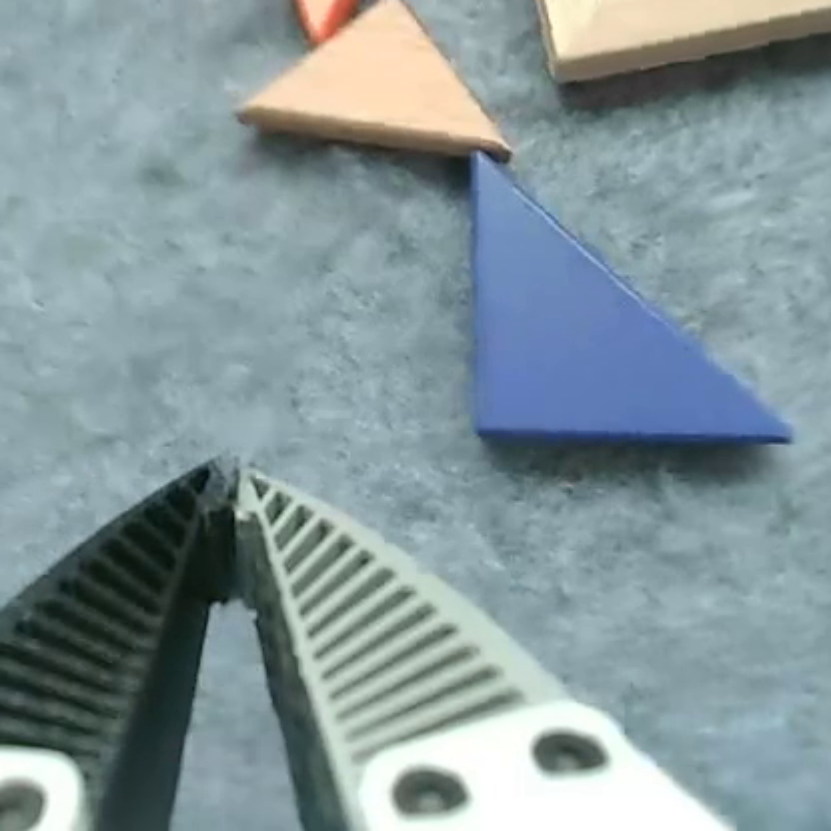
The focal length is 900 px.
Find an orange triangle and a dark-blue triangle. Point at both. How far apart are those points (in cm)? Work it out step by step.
Orange triangle: pixel (379, 85), depth ≈ 15.4 cm
Dark-blue triangle: pixel (579, 361), depth ≈ 14.1 cm
Offset across the image ≈ 5.5 cm
Depth offset = 15.4 − 14.1 = 1.3 cm
Straight-line distance = √(offset across the image² + depth offset²) = √(5.5² + 1.3²) = 5.7 cm
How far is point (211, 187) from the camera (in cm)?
16.7
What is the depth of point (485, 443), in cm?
15.2
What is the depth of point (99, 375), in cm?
16.7
